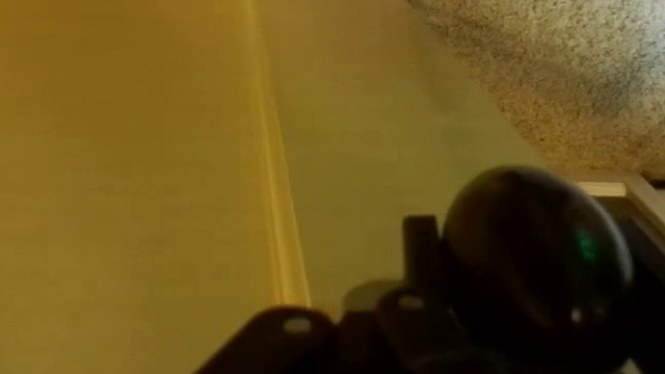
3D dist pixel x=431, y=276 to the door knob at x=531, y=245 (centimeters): 1.9
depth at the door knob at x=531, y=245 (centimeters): 13.7
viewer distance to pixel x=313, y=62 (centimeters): 38.4
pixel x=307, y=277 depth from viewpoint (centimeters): 22.5
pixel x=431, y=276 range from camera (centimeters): 13.9
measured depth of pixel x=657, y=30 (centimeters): 110.8
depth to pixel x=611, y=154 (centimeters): 119.6
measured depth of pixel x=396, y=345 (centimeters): 11.5
